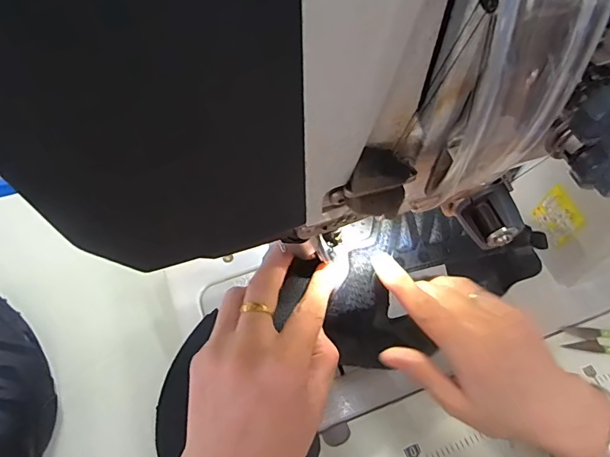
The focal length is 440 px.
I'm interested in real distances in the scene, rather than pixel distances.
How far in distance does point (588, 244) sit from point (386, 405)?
25.0 centimetres

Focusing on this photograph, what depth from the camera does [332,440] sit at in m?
0.406

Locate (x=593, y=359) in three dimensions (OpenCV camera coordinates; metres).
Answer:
(0.293, 0.133, 0.432)

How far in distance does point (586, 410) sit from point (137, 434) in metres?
0.382

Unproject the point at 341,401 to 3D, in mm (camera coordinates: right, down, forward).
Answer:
(36, 165, 423)

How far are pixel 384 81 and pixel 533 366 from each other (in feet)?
0.707

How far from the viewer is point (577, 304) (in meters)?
0.465

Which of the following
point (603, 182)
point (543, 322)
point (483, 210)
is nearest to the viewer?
point (603, 182)

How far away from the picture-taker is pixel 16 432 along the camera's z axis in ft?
1.217

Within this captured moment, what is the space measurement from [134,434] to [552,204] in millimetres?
471

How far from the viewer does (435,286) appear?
0.977ft

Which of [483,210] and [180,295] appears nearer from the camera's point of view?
[483,210]

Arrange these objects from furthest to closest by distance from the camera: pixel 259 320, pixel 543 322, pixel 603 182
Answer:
pixel 543 322 > pixel 259 320 > pixel 603 182

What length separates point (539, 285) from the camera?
0.470 m

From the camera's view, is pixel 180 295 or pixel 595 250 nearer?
pixel 595 250

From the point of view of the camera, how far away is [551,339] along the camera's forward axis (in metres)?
0.446

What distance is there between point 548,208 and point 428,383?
283mm

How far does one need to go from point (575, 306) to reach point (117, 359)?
0.486 metres

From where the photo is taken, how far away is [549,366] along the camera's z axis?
26.1 cm

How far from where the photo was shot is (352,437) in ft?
1.333

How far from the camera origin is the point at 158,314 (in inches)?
19.29

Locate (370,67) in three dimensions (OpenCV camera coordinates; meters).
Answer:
(0.017, -0.042, 0.115)

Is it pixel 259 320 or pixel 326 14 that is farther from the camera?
pixel 259 320
